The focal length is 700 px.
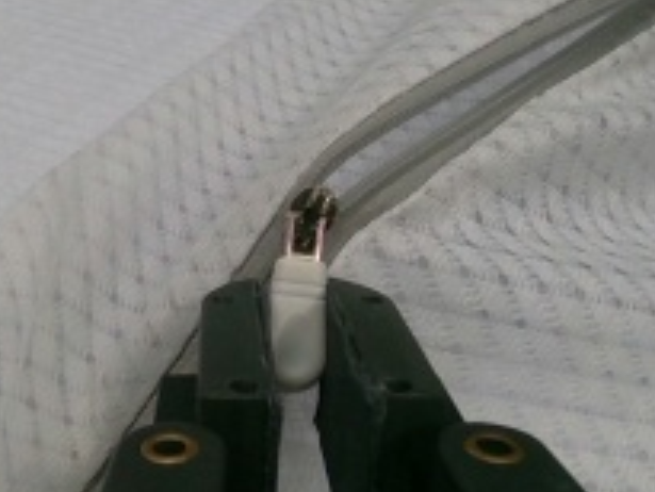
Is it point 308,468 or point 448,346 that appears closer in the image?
point 308,468

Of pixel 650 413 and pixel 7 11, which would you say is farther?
pixel 7 11

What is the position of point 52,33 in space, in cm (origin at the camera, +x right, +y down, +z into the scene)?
(-8.9, -6.9, 21.9)

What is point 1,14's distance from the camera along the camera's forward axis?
22.1cm

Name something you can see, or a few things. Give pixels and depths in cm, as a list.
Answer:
- small metal slider [311, 222]: 9.9 cm

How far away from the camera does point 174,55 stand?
22.2 centimetres

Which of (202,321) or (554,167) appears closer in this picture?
(202,321)

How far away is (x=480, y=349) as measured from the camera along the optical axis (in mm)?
144

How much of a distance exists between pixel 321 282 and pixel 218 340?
0.73 inches

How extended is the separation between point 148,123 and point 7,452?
7.2 centimetres

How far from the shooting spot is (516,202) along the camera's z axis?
146 millimetres

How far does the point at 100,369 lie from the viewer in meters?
0.115

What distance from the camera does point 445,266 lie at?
13.6 cm

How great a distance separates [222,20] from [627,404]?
0.171 meters

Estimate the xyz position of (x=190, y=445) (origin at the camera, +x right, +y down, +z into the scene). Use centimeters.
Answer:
(-1.4, 2.0, 6.8)

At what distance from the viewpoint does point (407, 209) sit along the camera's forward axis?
0.132 meters

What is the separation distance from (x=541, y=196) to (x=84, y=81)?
5.33 inches

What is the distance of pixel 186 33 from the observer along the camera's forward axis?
23.1 cm
